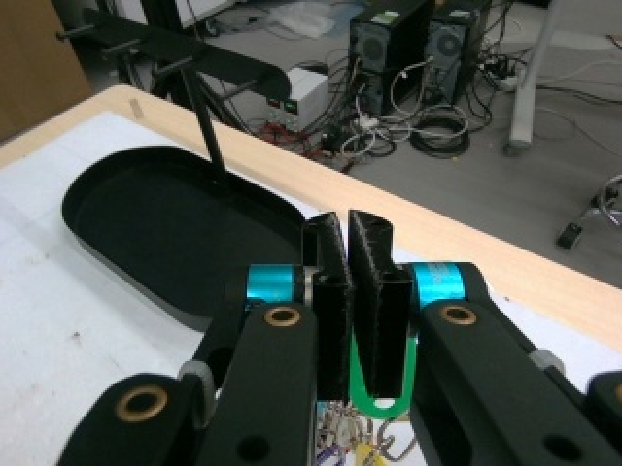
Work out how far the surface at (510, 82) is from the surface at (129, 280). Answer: Around 1.88 meters.
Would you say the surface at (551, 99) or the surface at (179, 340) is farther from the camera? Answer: Probably the surface at (551, 99).
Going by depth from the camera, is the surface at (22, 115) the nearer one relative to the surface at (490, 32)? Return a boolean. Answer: true
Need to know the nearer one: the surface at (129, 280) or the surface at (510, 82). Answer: The surface at (129, 280), it seems.
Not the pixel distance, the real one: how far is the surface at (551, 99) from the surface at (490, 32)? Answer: approx 0.56 meters
